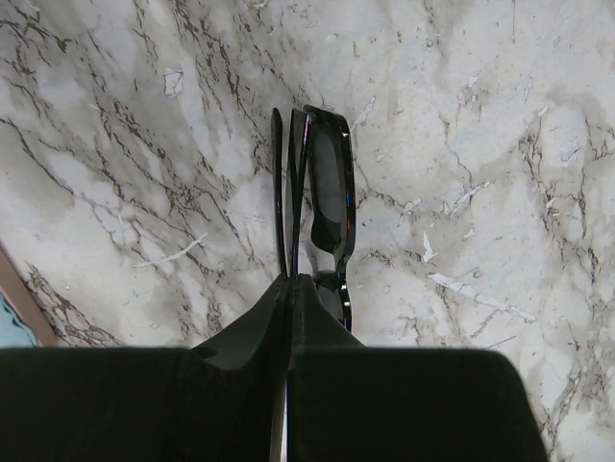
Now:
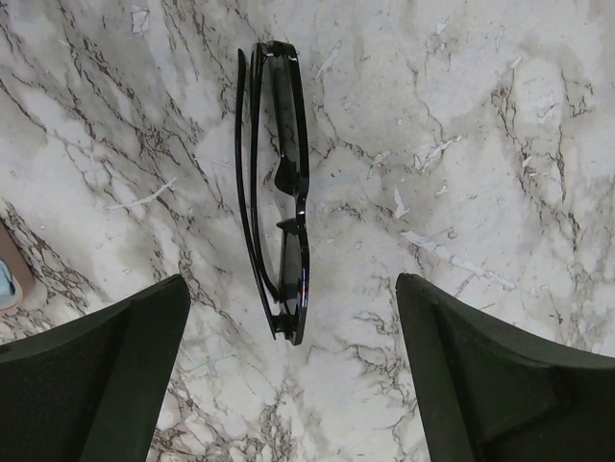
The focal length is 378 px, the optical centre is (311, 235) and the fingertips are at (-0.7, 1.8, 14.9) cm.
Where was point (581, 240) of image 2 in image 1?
[599, 272]
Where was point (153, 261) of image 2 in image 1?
[181, 315]
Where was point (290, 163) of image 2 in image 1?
[330, 222]
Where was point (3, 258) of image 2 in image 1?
[26, 322]
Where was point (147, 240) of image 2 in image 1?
[175, 295]
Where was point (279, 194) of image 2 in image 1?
[310, 245]
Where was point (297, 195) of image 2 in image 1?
[339, 255]
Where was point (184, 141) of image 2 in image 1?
[216, 197]
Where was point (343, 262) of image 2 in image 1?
[371, 305]
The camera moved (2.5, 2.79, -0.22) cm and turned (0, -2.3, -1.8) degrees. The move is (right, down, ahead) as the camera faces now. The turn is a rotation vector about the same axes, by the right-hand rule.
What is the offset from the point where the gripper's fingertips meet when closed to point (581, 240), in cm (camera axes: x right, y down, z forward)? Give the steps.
In image 1: (599, 272)
Lens distortion: small
Corrected for the turn = (599, 272) rotated by (0, 2.3, 1.8) degrees = (622, 283)
Shift in y = 283 - 240 = 43 px
Pixels from centre = 283 - 235 = 48 px
Depth = (focal length × move down - pixels from centre × move ahead) / shift = (378 × 2.79 - 48 × (-0.22)) / 43 = (1054.62 - (-10.56)) / 43 = 1065.18 / 43 = 24.8 cm
Right of the camera ≈ 18.0 cm
Down from the camera ≈ 0.3 cm
Offset = (right, down, depth) - fingertips = (18.0, 0.3, 24.8) - (-0.7, 1.8, 14.9) = (18.7, -1.5, 9.9) cm
Between the fingers? no
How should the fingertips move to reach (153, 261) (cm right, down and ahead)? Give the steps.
In image 1: (181, 315)
Lens distortion: small
Corrected for the turn = (181, 315) rotated by (0, 2.3, 1.8) degrees = (195, 310)
Shift in y = 310 - 261 = 49 px
Pixels from centre = 310 - 235 = 75 px
Depth = (focal length × move down - pixels from centre × move ahead) / shift = (378 × 2.79 - 75 × (-0.22)) / 49 = (1054.62 - (-16.5)) / 49 = 1071.12 / 49 = 21.9 cm
Right of the camera = (x - centre x) × depth / focal length = (153 - 311) × 21.9 / 378 = -9.2 cm
Down from the camera = (y - centre y) × depth / focal length = (261 - 235) × 21.9 / 378 = 1.5 cm
Offset = (right, down, depth) - fingertips = (-9.2, 1.5, 21.9) - (-0.7, 1.8, 14.9) = (-8.5, -0.3, 7.0) cm
Between the fingers? no
